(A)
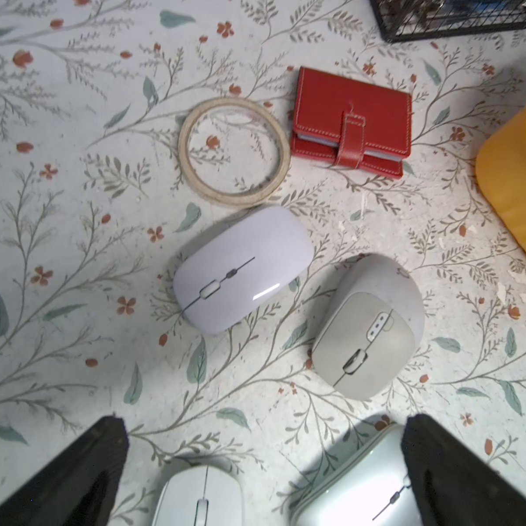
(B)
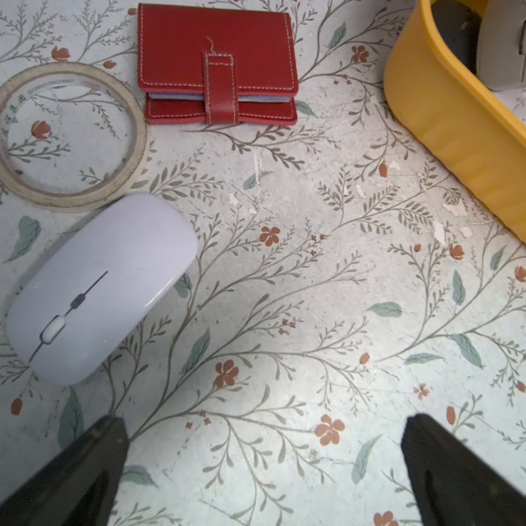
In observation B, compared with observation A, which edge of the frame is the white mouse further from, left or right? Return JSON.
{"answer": "right"}
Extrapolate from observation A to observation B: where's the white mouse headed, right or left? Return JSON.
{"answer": "left"}
